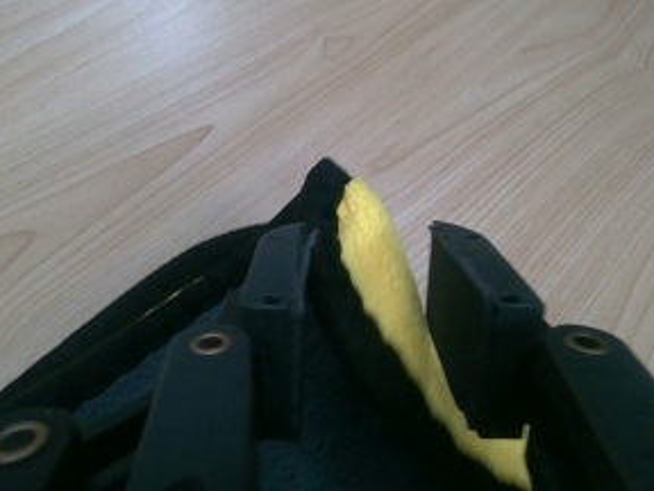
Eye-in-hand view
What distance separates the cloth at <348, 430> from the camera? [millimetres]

around 121 millimetres

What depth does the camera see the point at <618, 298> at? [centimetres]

around 18.4 centimetres

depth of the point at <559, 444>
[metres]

around 0.065 metres

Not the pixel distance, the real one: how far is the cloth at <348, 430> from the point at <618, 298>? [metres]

around 0.123 metres

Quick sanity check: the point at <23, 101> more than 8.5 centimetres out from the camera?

yes

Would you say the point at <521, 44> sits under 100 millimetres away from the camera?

no

